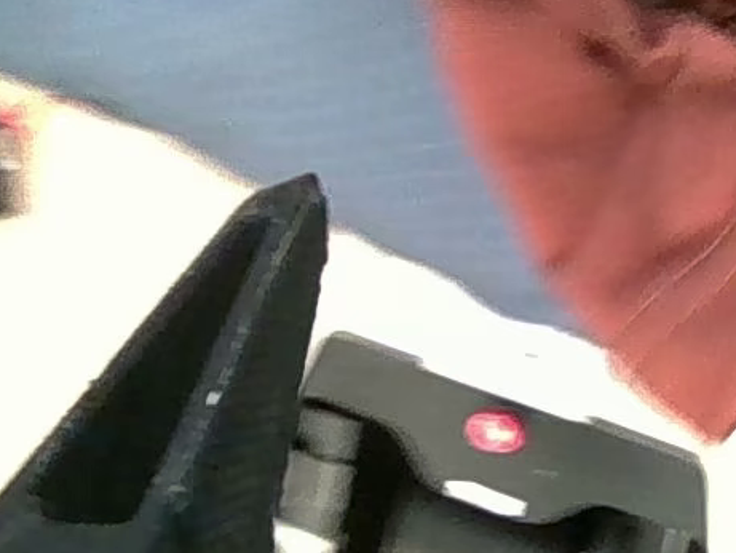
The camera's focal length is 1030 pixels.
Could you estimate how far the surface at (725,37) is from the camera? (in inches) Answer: 6.4 in
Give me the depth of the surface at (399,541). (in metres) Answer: 0.649 m
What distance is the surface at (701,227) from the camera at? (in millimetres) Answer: 177 mm
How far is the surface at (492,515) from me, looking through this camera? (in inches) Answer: 24.4 in
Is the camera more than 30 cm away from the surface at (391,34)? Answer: no
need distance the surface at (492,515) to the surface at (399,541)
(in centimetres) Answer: 6.4 cm
